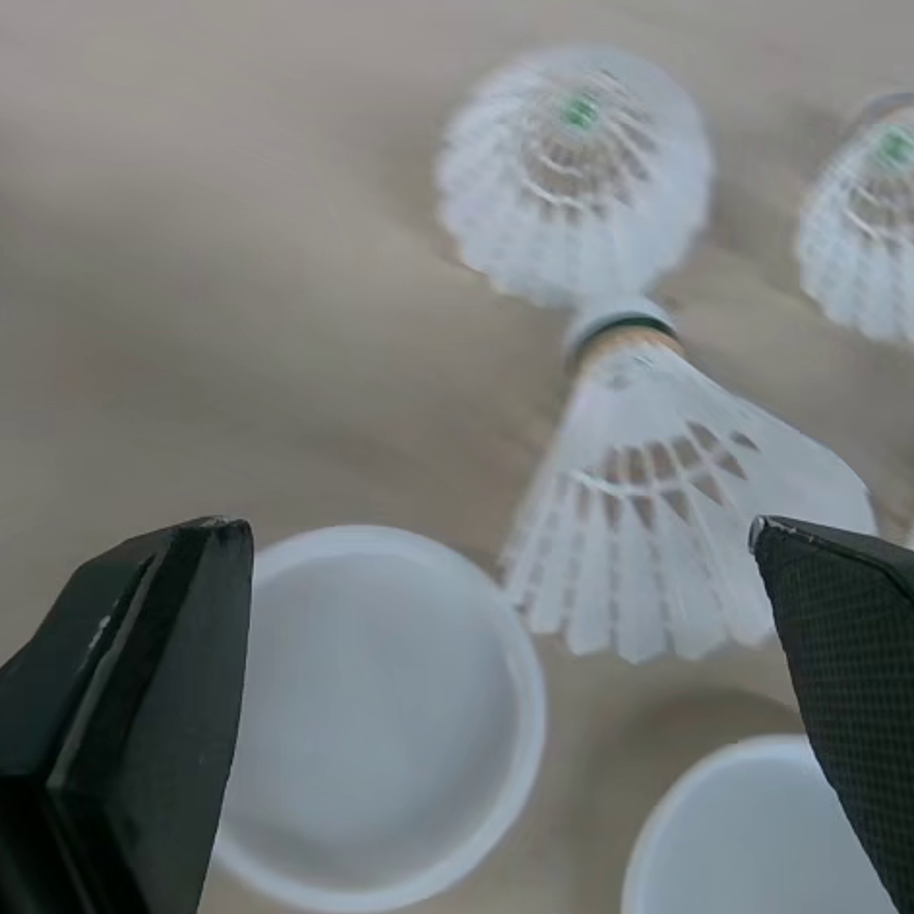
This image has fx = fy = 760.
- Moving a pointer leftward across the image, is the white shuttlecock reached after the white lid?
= no
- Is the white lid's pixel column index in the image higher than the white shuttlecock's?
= no
